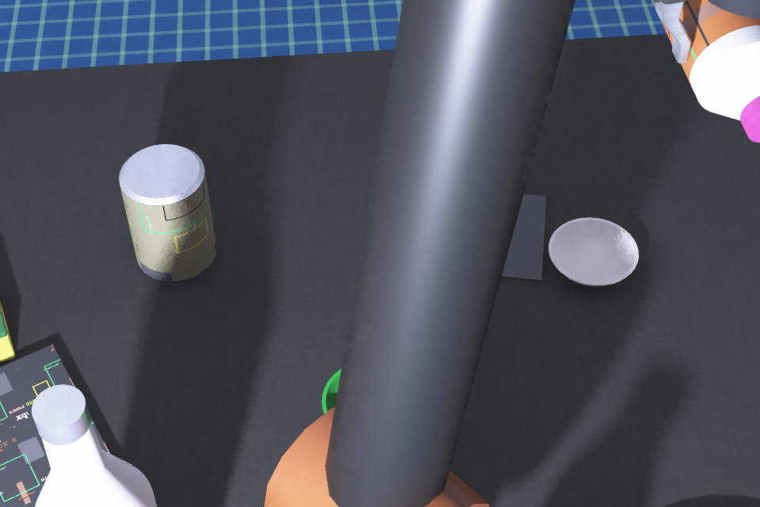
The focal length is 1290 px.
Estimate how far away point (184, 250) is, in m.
1.14
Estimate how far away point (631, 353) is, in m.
1.12
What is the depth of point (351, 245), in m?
1.20
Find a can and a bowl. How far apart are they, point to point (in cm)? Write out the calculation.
Can: pixel (169, 211), depth ≈ 109.9 cm
Bowl: pixel (593, 251), depth ≈ 119.0 cm
Difference across the image ≈ 37.9 cm
Depth difference = 119.0 − 109.9 = 9.1 cm
Straight-line distance = √(difference across the image² + depth difference²) = √(37.9² + 9.1²) = 39.0 cm
